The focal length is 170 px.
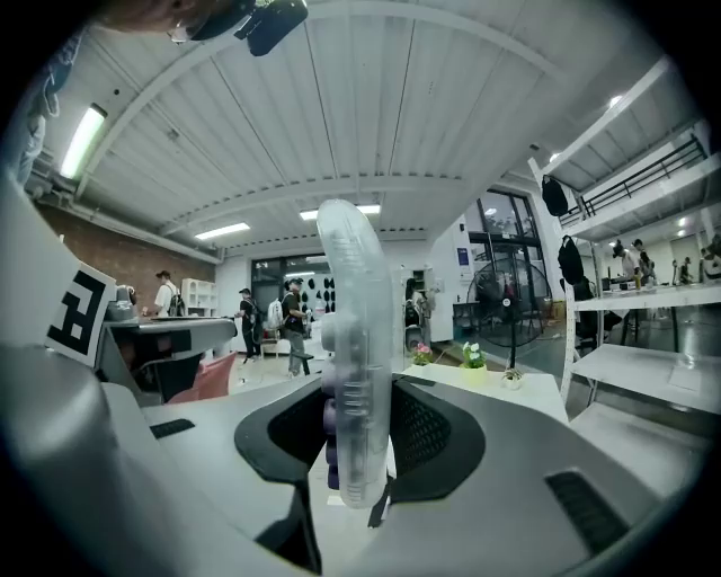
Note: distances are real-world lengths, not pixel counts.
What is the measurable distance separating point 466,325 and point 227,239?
19.944 ft

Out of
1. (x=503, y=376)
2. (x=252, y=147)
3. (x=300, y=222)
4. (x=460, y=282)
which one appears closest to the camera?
(x=503, y=376)

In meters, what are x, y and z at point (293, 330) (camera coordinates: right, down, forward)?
(-1.027, 0.604, 2.388)

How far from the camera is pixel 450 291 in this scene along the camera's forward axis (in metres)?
3.76

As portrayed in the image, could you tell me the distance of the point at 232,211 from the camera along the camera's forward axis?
2.08 metres

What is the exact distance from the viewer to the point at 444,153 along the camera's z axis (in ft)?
5.34

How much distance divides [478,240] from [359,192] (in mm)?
4025

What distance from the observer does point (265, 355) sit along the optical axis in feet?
11.47

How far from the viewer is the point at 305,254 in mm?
4108

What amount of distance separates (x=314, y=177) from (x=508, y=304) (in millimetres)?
2638

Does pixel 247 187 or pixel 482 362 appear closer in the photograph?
pixel 482 362

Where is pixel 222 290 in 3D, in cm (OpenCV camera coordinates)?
(-374.5, -0.1, 379.2)

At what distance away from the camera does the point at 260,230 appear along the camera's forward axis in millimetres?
3253

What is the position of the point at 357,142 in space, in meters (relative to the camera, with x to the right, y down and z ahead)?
(-0.053, -1.616, 1.512)

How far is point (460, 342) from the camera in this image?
3.11 m

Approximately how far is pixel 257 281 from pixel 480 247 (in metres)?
6.29

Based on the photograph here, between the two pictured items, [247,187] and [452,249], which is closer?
[247,187]

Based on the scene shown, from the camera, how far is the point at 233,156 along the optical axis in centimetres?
137.8

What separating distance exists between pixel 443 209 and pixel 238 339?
5.36 meters

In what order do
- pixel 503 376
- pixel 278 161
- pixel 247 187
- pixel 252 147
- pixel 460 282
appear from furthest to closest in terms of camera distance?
pixel 460 282 → pixel 247 187 → pixel 278 161 → pixel 252 147 → pixel 503 376

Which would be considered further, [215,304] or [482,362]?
[215,304]

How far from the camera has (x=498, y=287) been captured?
3673mm

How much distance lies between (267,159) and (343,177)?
3.263ft
